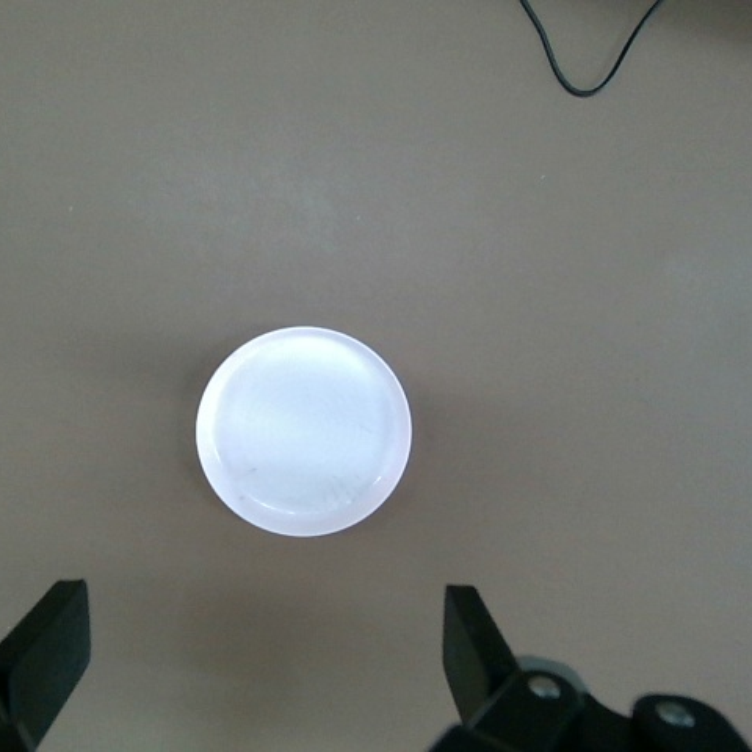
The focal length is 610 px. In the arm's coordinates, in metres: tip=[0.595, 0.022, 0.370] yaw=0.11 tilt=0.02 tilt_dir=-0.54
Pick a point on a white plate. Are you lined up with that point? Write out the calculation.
White plate: pixel (303, 414)
Going straight down, the gripper lands at: (288, 392)
Offset right in the image ~ 0.012 m
Offset up in the image ~ -0.019 m
Image right, in the arm's axes = (cos(yaw), sin(yaw)) = (cos(0.11), sin(0.11)) = (0.994, 0.110)
Image up, in the arm's axes = (-sin(yaw), cos(yaw)) = (-0.110, 0.994)
Move = offset right * image right + offset up * image up = 0.012 * (0.994, 0.110) + (-0.019) * (-0.110, 0.994) = (0.014, -0.018) m
New position = tip + move = (0.595, 0.022) + (0.014, -0.018) = (0.609, 0.004) m
Distance to move = sqrt(0.014**2 + (-0.018)**2) = 0.023 m
Lined up (within 0.02 m)? 0.023 >= 0.02, so no
